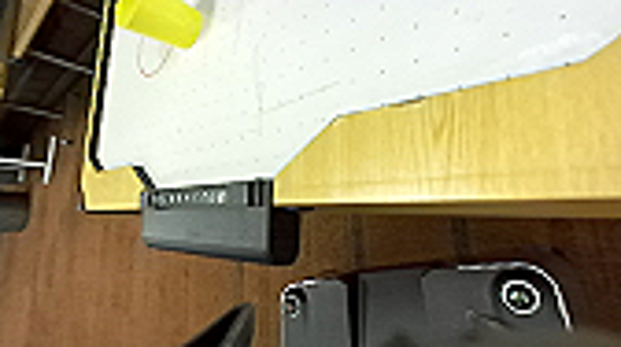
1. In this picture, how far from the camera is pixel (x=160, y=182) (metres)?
0.416 metres.
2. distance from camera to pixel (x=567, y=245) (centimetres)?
73.3 centimetres.
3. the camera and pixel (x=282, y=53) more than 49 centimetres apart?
No.
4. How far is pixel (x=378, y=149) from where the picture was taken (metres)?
0.204 metres.
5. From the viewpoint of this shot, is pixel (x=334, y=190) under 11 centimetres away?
No.
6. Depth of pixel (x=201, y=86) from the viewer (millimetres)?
392 millimetres.
